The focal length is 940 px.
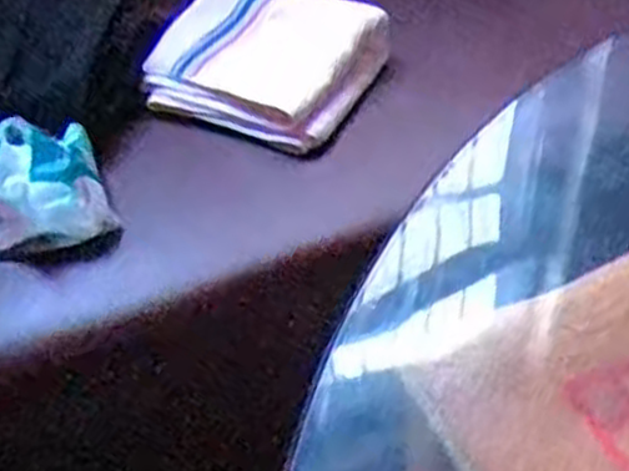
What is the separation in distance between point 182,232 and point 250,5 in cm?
25.8

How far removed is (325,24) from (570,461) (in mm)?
589

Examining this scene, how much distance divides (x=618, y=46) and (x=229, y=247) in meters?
0.469

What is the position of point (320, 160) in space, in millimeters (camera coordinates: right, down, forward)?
(5, -67, 841)

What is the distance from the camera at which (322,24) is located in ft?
2.940

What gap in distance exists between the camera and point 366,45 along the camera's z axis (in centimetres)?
88.4

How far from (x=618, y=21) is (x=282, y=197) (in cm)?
41.3

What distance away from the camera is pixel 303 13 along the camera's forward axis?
91.0cm

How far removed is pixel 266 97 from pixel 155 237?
0.569 ft

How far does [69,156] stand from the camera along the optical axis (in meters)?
0.747

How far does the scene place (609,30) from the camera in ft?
3.169

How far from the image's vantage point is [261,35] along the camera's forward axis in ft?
2.958

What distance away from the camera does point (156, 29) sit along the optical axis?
2.973ft

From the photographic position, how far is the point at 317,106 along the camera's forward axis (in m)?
0.841

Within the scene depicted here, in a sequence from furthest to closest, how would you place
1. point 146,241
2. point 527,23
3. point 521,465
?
point 527,23 → point 146,241 → point 521,465

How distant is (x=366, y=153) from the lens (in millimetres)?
864

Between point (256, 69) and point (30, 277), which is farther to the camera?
point (256, 69)

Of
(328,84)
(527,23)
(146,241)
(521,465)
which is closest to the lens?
(521,465)

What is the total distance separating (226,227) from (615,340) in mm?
430

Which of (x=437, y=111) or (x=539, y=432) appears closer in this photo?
(x=539, y=432)

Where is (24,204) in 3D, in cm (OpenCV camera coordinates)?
(-22.2, -2.3, 74.4)

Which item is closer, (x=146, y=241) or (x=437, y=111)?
(x=146, y=241)

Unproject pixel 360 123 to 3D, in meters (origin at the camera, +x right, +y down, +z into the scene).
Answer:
(0.042, -0.101, 0.859)
